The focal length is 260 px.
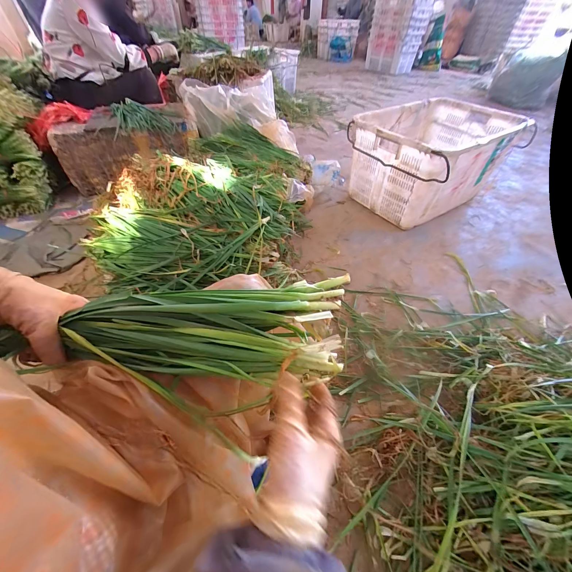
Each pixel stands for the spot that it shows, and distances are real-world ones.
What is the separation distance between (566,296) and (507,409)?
70.6 centimetres

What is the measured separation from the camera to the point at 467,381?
2.109 ft

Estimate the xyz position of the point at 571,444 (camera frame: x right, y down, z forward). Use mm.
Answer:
(520, 289, 465)

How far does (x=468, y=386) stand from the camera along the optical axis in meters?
0.638

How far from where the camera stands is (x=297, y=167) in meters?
1.162

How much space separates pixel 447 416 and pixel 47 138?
5.766 feet

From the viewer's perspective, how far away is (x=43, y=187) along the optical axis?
114.0cm

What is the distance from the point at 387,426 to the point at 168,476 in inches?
19.64

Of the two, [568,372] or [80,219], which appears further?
[80,219]

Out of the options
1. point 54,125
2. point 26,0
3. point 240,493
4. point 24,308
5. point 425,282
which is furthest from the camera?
point 26,0

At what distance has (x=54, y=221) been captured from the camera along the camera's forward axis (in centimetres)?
112.1

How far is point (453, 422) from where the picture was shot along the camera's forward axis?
57.4cm

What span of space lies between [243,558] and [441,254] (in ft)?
3.784

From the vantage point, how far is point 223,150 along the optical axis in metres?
1.142

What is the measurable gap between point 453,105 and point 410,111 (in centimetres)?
25.7

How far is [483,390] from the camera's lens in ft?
2.062

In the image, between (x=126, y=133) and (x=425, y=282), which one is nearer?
(x=425, y=282)

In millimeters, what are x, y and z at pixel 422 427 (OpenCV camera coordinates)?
(302, 315, 567)

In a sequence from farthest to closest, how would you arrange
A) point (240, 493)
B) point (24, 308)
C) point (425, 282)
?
point (425, 282) → point (240, 493) → point (24, 308)

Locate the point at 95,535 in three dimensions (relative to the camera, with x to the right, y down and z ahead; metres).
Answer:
(-0.155, 0.204, 0.209)

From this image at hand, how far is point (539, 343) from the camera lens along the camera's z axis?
75.7cm

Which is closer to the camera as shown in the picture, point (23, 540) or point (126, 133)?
point (23, 540)

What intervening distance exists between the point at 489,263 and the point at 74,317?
4.213ft
